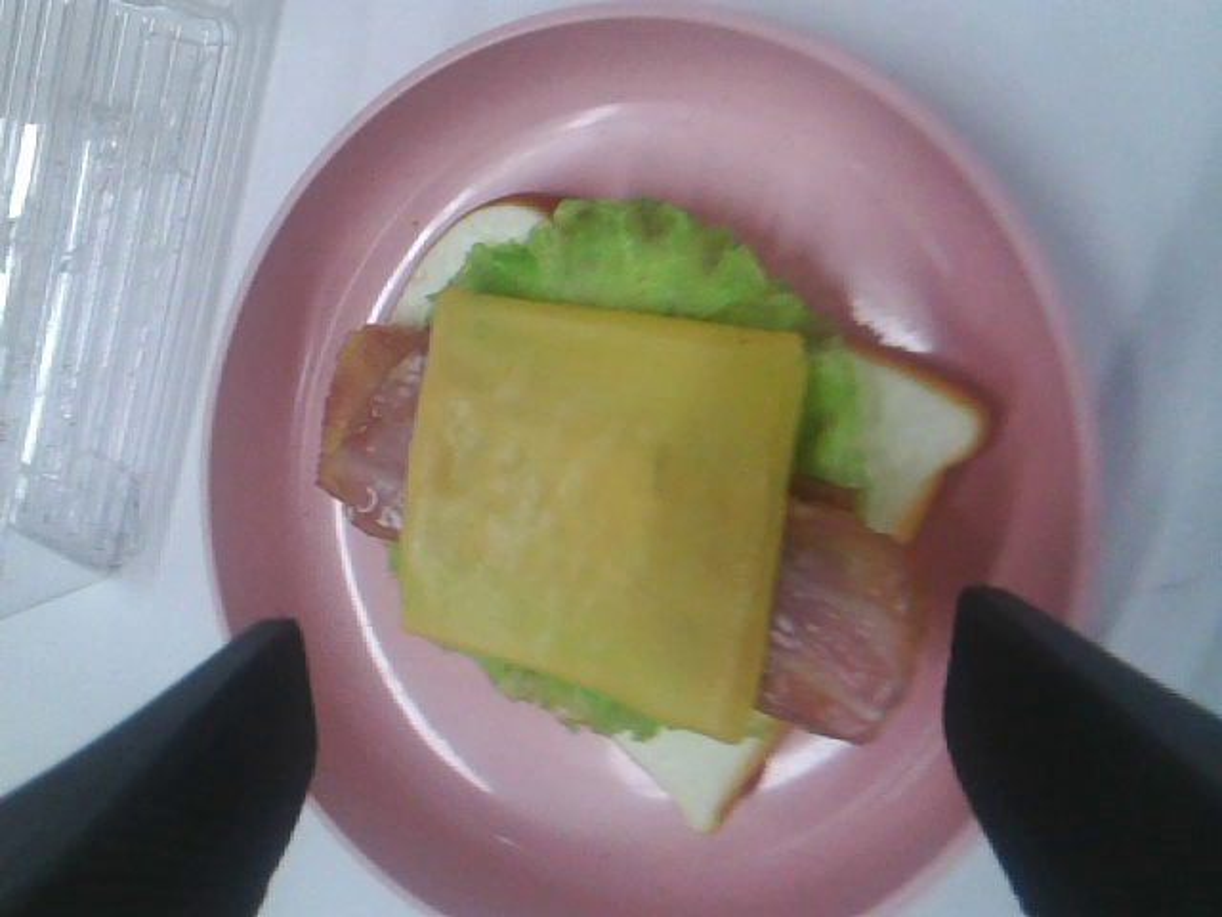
1. Suppose someone at the camera is told the cheese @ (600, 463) is rightward of the pinkish ham strip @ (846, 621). Were they told the truth? Return JSON.
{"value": "no"}
2. Tallying items from right to left across the image, does the cheese get tallied before the pinkish ham strip? Return JSON.
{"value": "no"}
